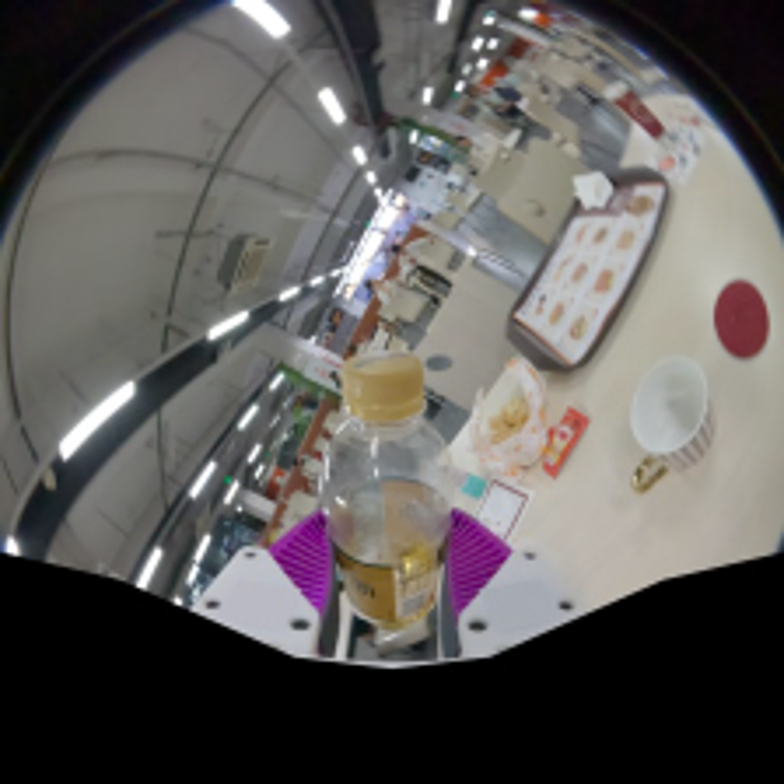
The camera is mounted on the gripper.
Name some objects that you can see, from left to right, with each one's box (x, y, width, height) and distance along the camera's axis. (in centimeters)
- food in paper wrapper: [469, 357, 77, 123]; 41.4 cm
- white card: [476, 480, 56, 59]; 37.9 cm
- red snack packet: [542, 410, 46, 66]; 32.4 cm
- crumpled white napkin: [574, 172, 38, 38]; 38.9 cm

